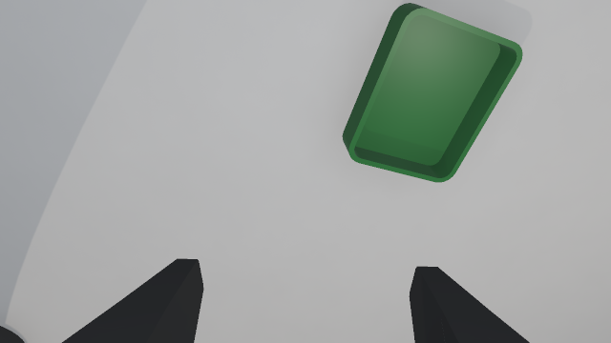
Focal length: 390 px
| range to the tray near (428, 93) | 301 millimetres |
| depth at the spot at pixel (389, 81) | 292 millimetres |
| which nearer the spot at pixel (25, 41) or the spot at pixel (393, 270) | the spot at pixel (25, 41) |
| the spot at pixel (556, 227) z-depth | 395 millimetres |
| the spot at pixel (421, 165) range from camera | 330 millimetres |
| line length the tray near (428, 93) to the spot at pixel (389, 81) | 33 millimetres |
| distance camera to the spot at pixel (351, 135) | 292 millimetres |
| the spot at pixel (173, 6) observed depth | 252 millimetres |
